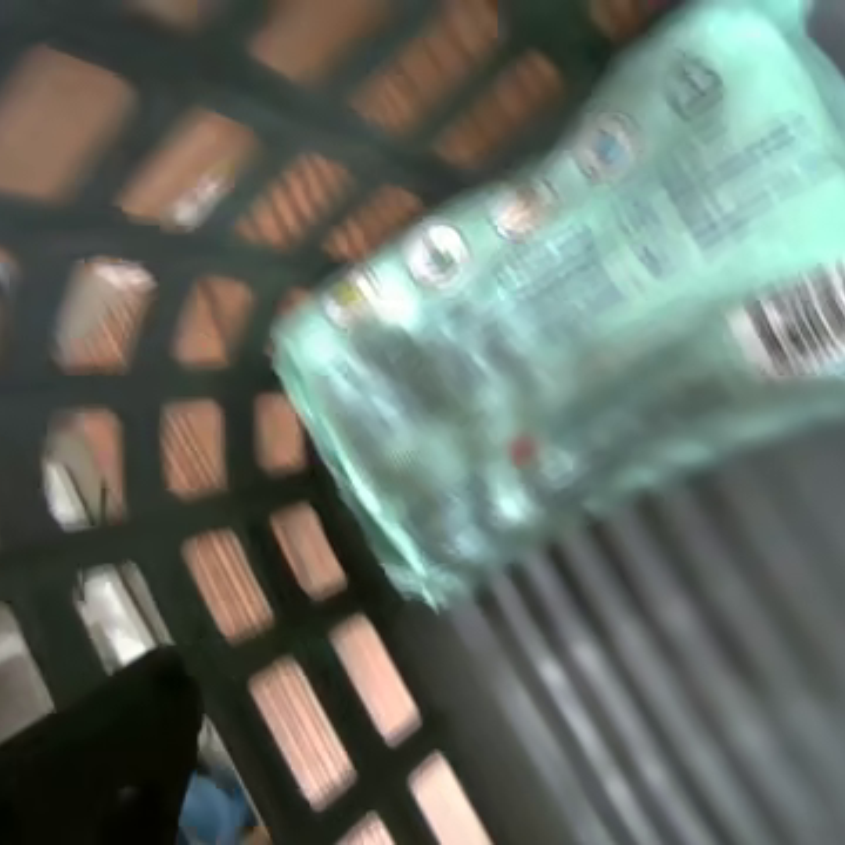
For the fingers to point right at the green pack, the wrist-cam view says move up.
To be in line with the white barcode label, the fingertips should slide 5.6 cm to the right.
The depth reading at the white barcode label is 12.3 cm.
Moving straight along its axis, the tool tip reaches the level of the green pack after 5.8 cm.
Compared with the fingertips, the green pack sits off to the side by 2.7 cm to the right.
